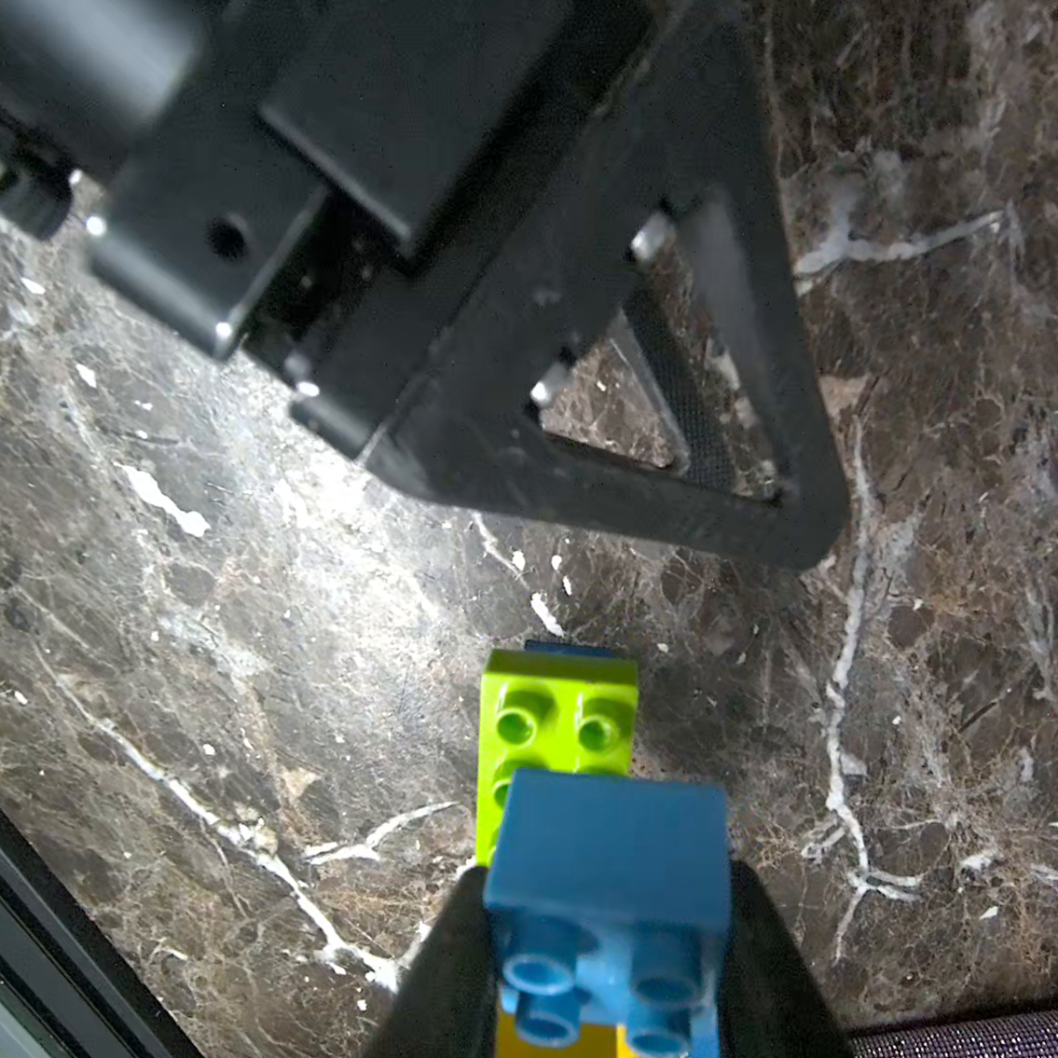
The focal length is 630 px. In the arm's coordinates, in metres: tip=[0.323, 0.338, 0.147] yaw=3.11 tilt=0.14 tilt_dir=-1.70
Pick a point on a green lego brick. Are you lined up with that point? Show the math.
Green lego brick: at (558, 702)
Going straight down, the gripper lands at: (600, 896)
Gap right in the picture ≈ -0.007 m
Gap up in the picture ≈ 0.010 m
Picture right, in the arm's axes = (cos(yaw), sin(yaw)) = (cos(3.11), sin(3.11)) = (-1.000, 0.032)
Picture up, in the arm's axes = (-sin(yaw), cos(yaw)) = (-0.032, -1.000)
Move = gap right · picture right + gap up · picture up = -0.007 · (-1.000, 0.032) + 0.010 · (-0.032, -1.000) = (0.007, -0.010) m
New position = tip + move = (0.323, 0.338) + (0.007, -0.010) = (0.330, 0.328) m
Length of the move = √(0.007² + (-0.010)²) = 0.012 m
Lined up (within 0.02 m)? 0.012 < 0.02, so yes
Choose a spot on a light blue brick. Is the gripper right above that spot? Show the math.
Light blue brick: at (608, 881)
Going straight down, the gripper lands at: (600, 896)
Gap right in the picture ≈ 0.002 m
Gap up in the picture ≈ 0.014 m
Picture right, in the arm's axes = (cos(yaw), sin(yaw)) = (cos(3.11), sin(3.11)) = (-1.000, 0.032)
Picture up, in the arm's axes = (-sin(yaw), cos(yaw)) = (-0.032, -1.000)
Move = gap right · picture right + gap up · picture up = 0.002 · (-1.000, 0.032) + 0.014 · (-0.032, -1.000) = (-0.002, -0.014) m
New position = tip + move = (0.323, 0.338) + (-0.002, -0.014) = (0.321, 0.324) m
Length of the move = √((-0.002)² + (-0.014)²) = 0.014 m
Lined up (within 0.02 m)? 0.014 < 0.02, so yes
